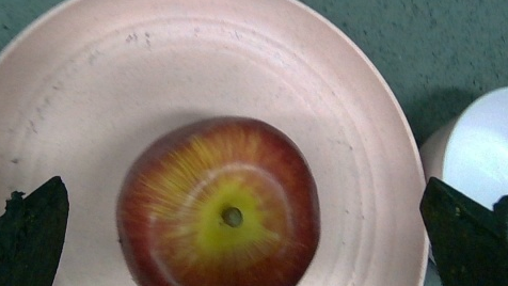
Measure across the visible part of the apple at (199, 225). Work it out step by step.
Real size: about 7.2 cm
Endpoints: (122, 247), (316, 194)
Apparent size = sqrt((316 - 122)^2 + (247 - 194)^2) = 201 px
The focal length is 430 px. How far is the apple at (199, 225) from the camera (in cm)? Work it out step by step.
Distance = focal length * real size / apparent size = 430 * 7.2 / 201 = 15.4 cm
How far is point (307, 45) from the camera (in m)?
0.236
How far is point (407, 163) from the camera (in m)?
0.221
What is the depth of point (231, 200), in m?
0.146
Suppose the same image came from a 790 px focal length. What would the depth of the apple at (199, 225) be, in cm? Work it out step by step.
Distance = focal length * real size / apparent size = 790 * 7.2 / 201 = 28.3 cm
